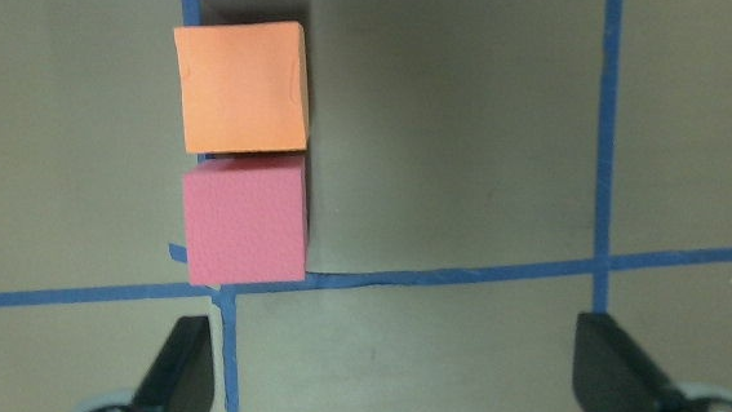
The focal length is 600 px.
<question>The orange block at pixel (x=244, y=85) on the left side of the tool? Reply YES or NO.</question>
<answer>YES</answer>
<question>Teleop check — nudging the hand 0.2 m forward, would it still be short of the orange block at pixel (x=244, y=85)? Reply YES or NO.</question>
<answer>NO</answer>
<question>How far vertically does the orange block at pixel (x=244, y=85) sit from the gripper's forward line, in the gripper's own frame? Answer in a sentence.</question>
<answer>The vertical component of the orange block at pixel (x=244, y=85)'s offset from the gripper axis, in the wrist image, is 0.053 m up.</answer>
